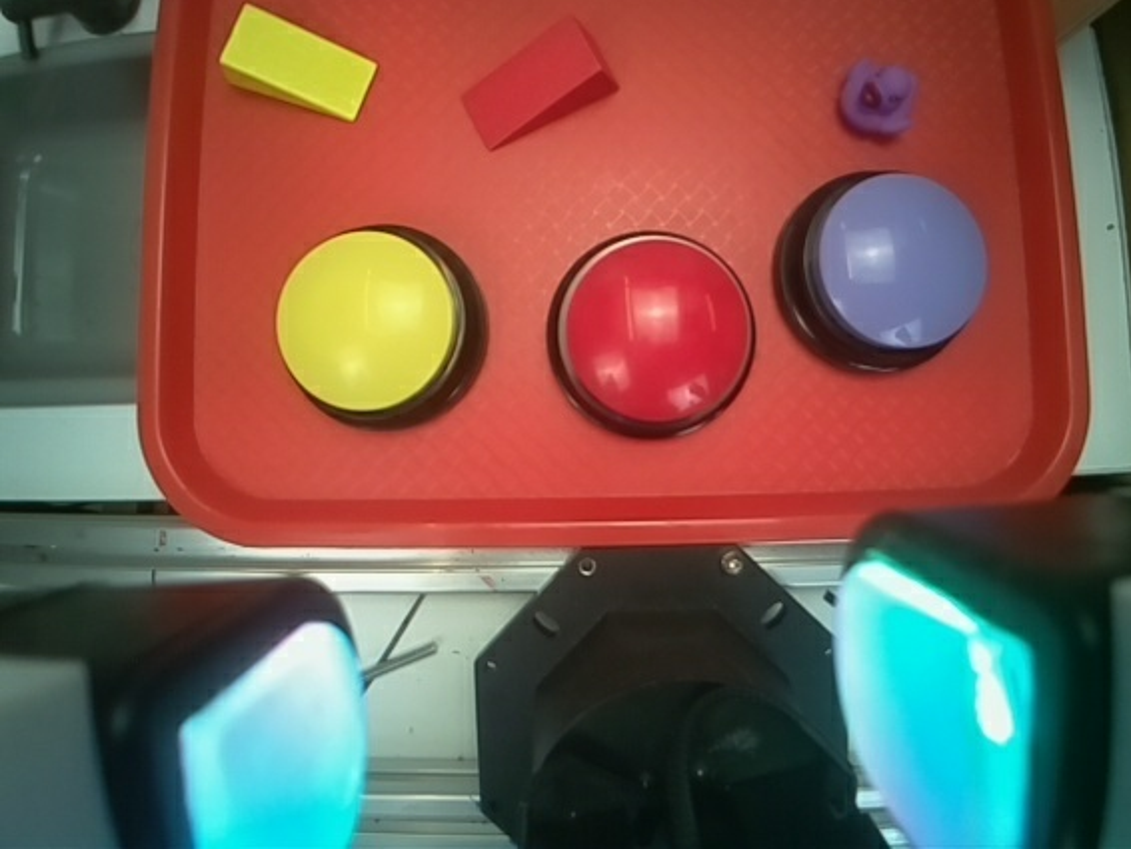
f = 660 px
To get the red tray at 622,480 onto the lavender-blue button at 886,266, is the required image direction down or up?
(A) down
(B) up
B
In this gripper camera view, is the yellow wedge too wide to fit between fingers that open to 5 centimetres?
(A) Yes
(B) No
B
In the image, does the yellow wedge appear up or down from the red button at 656,330?
(A) down
(B) up
B
how far and which way, in camera directions (left/right, up/down, forward/back), is the yellow button at 374,322 from the small purple duck at 878,96?
(A) 21 centimetres left; 10 centimetres up; 2 centimetres back
(B) 21 centimetres right; 10 centimetres up; 2 centimetres back
(C) 21 centimetres right; 10 centimetres down; 2 centimetres back
(D) 21 centimetres left; 10 centimetres down; 2 centimetres back
D
left or right: which way does the lavender-blue button at 886,266 go to reach the yellow button at 374,322?
(A) right
(B) left
B
left or right: which way does the red tray at 622,480 go to reach the yellow button at 374,322?
(A) right
(B) left
B
Toward the lavender-blue button at 886,266: must the red button at 656,330 shift left or right in the frame?
(A) right
(B) left
A
Compared with the lavender-blue button at 886,266, is the yellow wedge on the right or the left in the picture?
(A) left
(B) right
A
